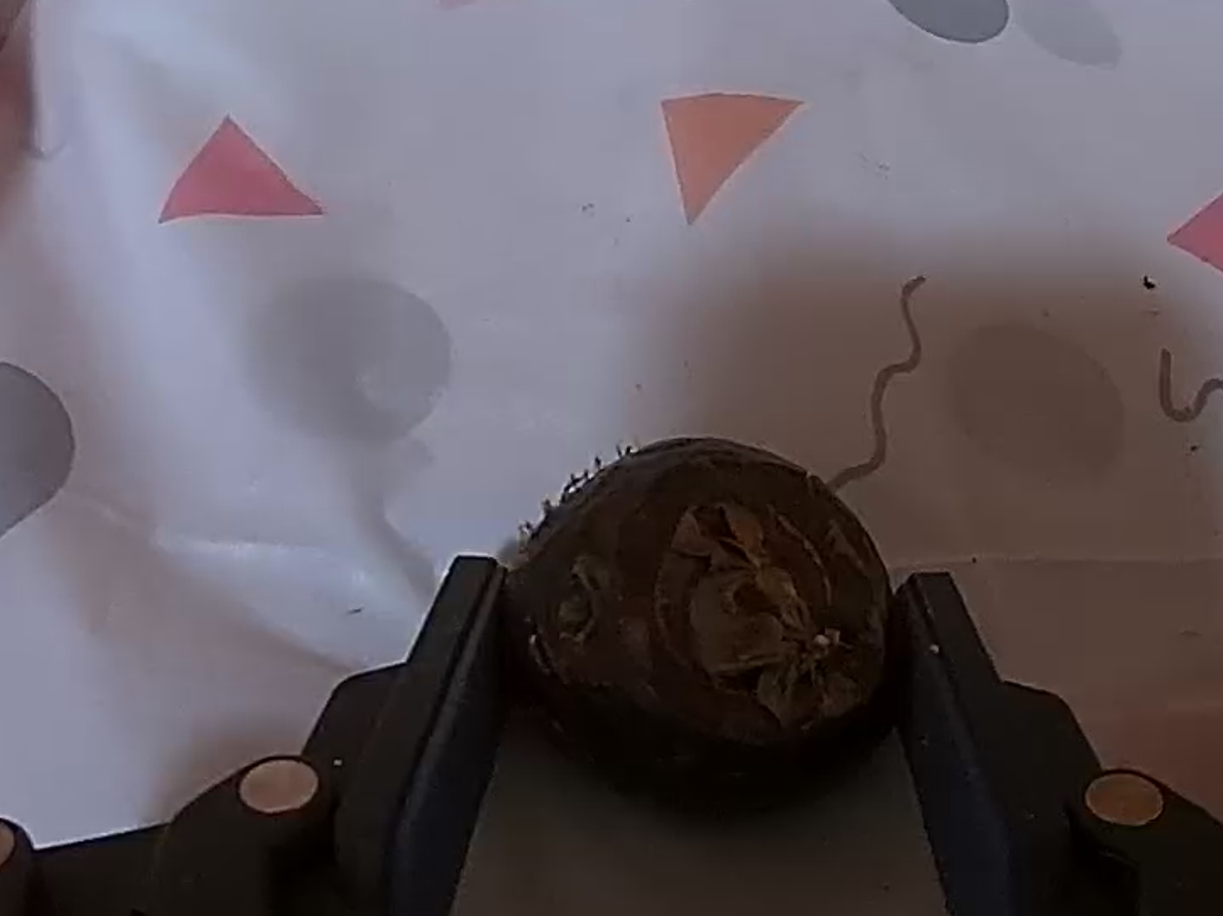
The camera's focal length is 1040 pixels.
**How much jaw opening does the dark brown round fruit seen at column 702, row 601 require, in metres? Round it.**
0.04 m.

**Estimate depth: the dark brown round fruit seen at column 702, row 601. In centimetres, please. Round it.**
10 cm.

